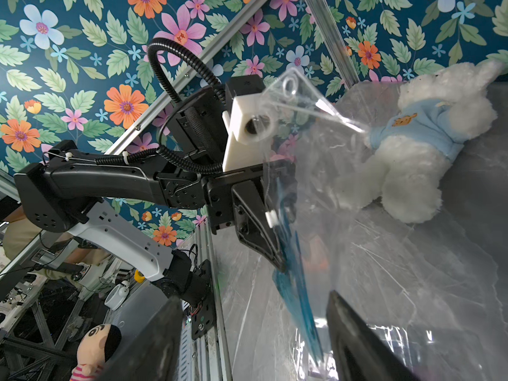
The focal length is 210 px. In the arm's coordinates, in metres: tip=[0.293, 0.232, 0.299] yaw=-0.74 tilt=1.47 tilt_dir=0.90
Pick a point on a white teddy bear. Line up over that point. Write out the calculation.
White teddy bear: at (447, 114)
Going straight down, the gripper lands: below the picture
Offset right in the picture ≈ 0.231 m
Offset up in the picture ≈ 0.263 m
Picture right, in the arm's axes = (cos(yaw), sin(yaw)) = (cos(-0.74), sin(-0.74)) = (0.738, -0.674)
Picture up, in the arm's axes = (-sin(yaw), cos(yaw)) = (0.674, 0.738)
Move = offset right × picture right + offset up × picture up = 0.231 × (0.738, -0.674) + 0.263 × (0.674, 0.738) = (0.348, 0.038) m
Target = tip + move = (0.293, 0.232) + (0.348, 0.038) = (0.641, 0.270) m
Length of the move = √(0.348² + 0.038²) = 0.350 m
Lined up before moving (within 0.02 m)? 0.350 ≥ 0.02, so no
